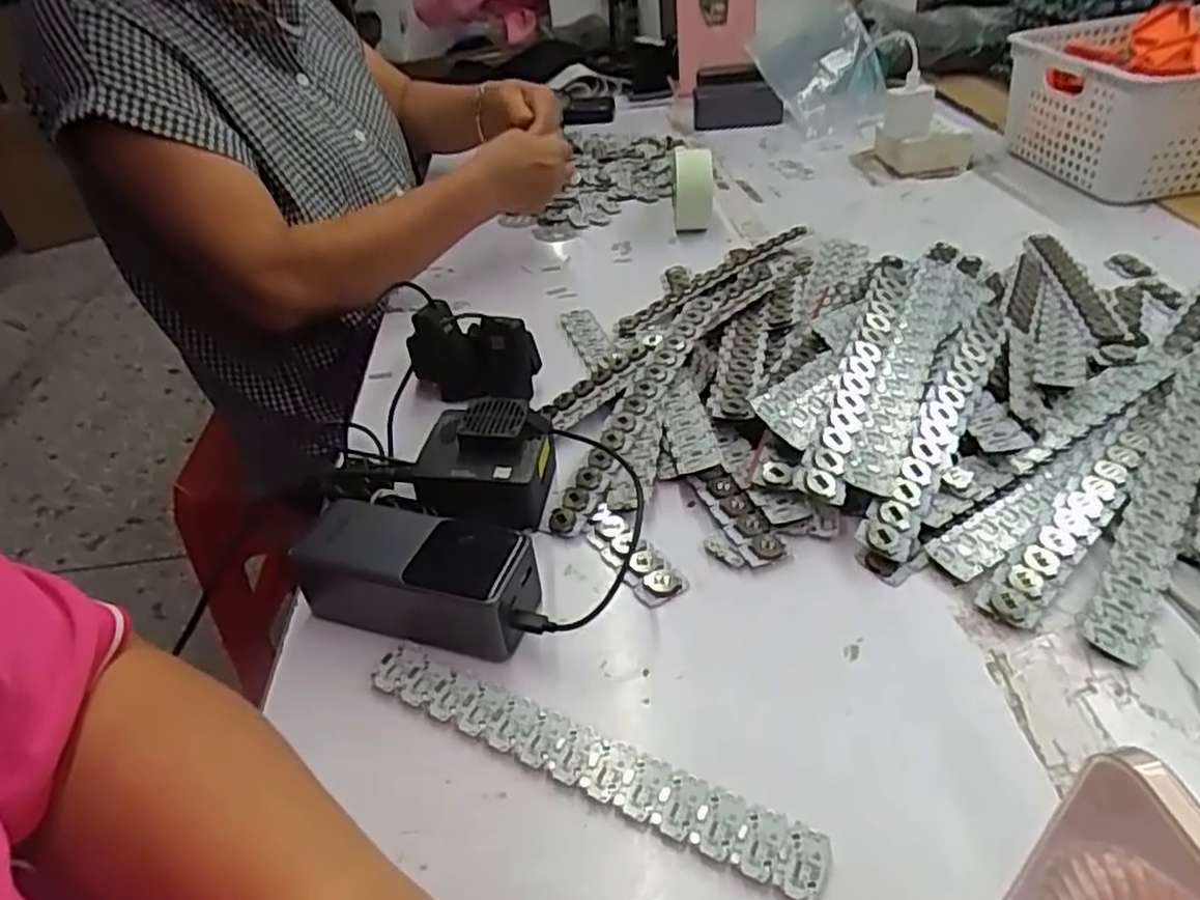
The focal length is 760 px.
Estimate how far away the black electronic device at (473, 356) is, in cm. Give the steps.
Opposite edges: (407, 350), (538, 350)
Physical size: about 10.3 cm
Apparent size = 538 - 407 = 131 px
Depth = focal length * physical size / apparent size = 760 * 10.3 / 131 = 59.8 cm
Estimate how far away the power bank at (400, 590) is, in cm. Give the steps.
Opposite edges: (294, 544), (540, 606)
Physical size: about 14.1 cm
Apparent size = sqrt((540 - 294)^2 + (606 - 544)^2) = 254 px
Depth = focal length * physical size / apparent size = 760 * 14.1 / 254 = 42.2 cm
